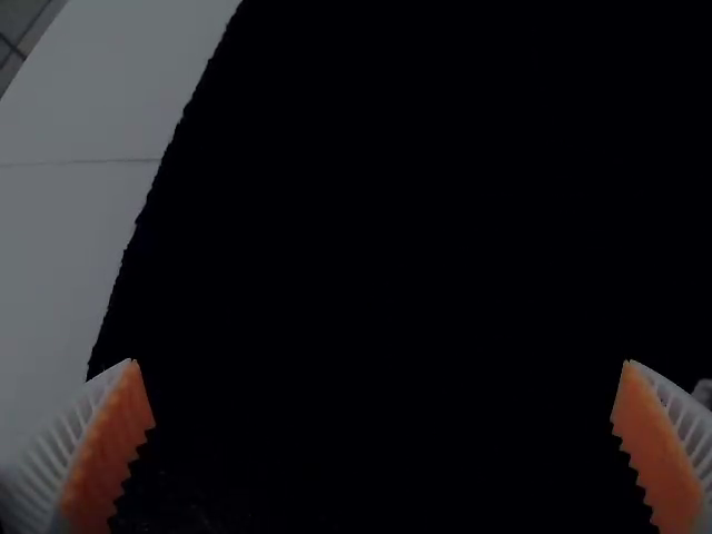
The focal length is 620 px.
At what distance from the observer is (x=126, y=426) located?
112 mm

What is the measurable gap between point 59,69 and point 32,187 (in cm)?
12.1

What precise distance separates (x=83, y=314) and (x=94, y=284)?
0.017 meters

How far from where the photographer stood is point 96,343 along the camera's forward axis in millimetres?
259

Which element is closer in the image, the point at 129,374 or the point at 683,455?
the point at 683,455

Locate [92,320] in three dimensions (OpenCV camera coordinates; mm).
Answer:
(-147, 21, 272)

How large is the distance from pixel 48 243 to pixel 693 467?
1.074 ft

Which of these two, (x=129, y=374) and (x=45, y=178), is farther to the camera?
(x=45, y=178)

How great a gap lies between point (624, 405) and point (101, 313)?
24.7 centimetres

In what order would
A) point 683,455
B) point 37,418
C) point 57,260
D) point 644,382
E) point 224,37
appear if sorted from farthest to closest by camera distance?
point 224,37 > point 57,260 > point 37,418 > point 644,382 > point 683,455

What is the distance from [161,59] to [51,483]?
348mm

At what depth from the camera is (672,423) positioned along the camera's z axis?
0.331 feet

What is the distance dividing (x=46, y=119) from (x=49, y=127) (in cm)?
1.1

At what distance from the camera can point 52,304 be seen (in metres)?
0.279

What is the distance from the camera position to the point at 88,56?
0.381m

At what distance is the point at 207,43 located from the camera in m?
0.368

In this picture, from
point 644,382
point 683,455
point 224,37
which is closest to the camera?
point 683,455

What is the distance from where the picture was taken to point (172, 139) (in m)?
0.316

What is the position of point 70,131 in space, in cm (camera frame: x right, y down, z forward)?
(-20.8, -9.6, 34.1)

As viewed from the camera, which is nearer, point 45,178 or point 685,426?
point 685,426

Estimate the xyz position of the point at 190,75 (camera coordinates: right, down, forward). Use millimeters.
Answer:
(-126, -129, 353)

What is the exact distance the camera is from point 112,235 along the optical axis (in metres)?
0.297

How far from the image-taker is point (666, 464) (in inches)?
3.87
